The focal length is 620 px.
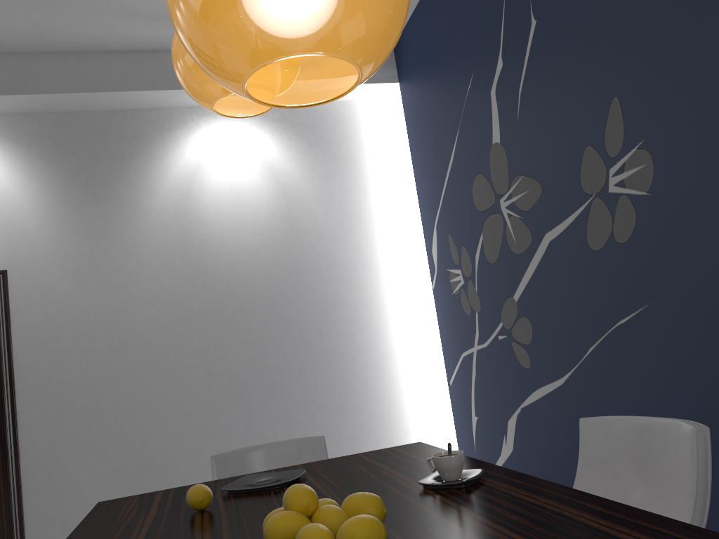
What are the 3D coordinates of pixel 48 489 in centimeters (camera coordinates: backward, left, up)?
(-415, 207, -147)

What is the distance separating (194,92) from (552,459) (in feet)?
8.58

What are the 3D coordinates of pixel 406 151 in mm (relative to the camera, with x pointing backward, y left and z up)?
(-5171, -394, 977)

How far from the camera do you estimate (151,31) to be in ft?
13.9

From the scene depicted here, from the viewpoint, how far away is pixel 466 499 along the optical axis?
1.38 m

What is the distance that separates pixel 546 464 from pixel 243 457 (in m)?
1.65

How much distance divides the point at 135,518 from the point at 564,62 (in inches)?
98.1

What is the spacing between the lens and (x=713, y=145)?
6.79 feet

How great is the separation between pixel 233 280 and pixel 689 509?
3542mm

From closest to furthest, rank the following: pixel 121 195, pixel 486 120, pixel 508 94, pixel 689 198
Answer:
pixel 689 198 → pixel 508 94 → pixel 486 120 → pixel 121 195

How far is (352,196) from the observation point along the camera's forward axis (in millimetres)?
4992

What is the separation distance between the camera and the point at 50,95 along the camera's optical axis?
4.31 m

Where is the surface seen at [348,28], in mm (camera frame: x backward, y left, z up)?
(-811, 14, 314)

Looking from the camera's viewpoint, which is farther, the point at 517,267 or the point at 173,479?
the point at 173,479

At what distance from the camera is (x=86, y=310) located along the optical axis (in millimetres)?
4388

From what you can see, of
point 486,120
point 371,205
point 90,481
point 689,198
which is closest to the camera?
point 689,198

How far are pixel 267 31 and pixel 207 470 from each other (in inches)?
162

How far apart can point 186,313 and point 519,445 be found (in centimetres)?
248

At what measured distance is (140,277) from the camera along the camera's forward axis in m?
4.51

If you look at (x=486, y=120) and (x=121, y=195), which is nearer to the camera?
(x=486, y=120)

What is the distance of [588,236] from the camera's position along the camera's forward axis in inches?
109

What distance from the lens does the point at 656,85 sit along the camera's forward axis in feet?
7.50

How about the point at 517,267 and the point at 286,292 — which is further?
the point at 286,292
